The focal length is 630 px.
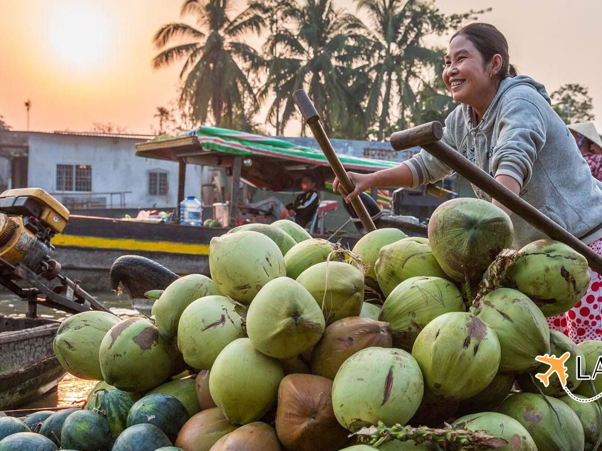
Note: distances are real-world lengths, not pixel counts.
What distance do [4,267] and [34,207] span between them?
649 mm

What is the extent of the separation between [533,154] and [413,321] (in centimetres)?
74

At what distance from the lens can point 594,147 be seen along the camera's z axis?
6.04 meters

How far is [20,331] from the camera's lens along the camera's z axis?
4.40 metres

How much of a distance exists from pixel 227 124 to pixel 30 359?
22944 millimetres

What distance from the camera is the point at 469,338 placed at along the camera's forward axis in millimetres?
1475

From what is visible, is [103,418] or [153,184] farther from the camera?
[153,184]

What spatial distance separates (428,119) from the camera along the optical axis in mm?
24311

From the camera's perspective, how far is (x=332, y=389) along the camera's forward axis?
1508 millimetres

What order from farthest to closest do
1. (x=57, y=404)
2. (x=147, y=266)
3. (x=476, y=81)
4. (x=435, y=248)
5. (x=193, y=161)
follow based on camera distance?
(x=193, y=161), (x=57, y=404), (x=147, y=266), (x=476, y=81), (x=435, y=248)

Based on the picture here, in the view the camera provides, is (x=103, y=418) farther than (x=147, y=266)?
No

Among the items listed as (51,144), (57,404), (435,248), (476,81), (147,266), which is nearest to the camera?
(435,248)

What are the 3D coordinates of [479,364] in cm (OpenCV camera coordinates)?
(42, 32, 146)

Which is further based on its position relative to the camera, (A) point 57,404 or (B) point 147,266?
(A) point 57,404

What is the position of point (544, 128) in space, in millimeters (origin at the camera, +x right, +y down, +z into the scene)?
(818, -326, 2092)

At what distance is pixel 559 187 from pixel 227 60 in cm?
2457

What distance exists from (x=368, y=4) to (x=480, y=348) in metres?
25.7

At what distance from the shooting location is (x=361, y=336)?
1.60m

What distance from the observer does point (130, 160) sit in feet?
82.6

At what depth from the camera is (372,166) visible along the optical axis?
11.3 meters

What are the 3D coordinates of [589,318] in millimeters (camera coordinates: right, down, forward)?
(1076, 348, 2314)

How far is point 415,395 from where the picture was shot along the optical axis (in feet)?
4.76

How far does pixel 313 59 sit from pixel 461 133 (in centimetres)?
2367
